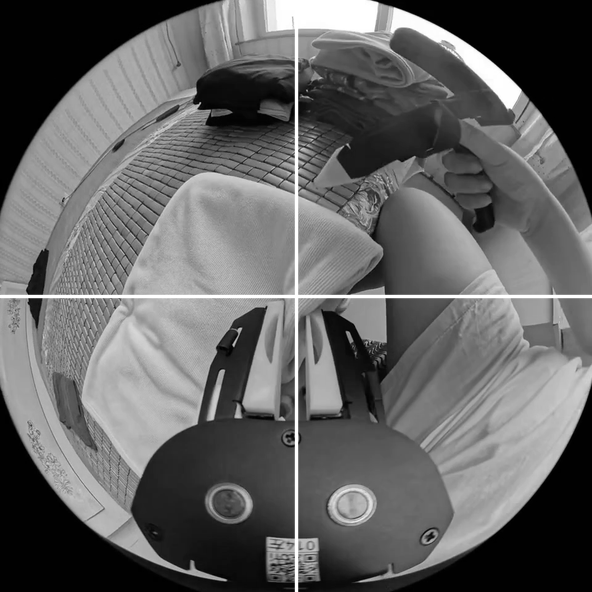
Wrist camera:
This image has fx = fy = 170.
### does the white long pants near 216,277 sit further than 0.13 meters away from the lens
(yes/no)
yes

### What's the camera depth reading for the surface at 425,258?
0.222 meters

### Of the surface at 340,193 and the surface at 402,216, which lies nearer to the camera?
the surface at 402,216

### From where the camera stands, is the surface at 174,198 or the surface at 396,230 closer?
the surface at 174,198

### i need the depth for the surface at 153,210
0.328 meters

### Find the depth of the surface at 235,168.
0.338 meters

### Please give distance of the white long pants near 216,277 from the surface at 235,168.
0.328 meters

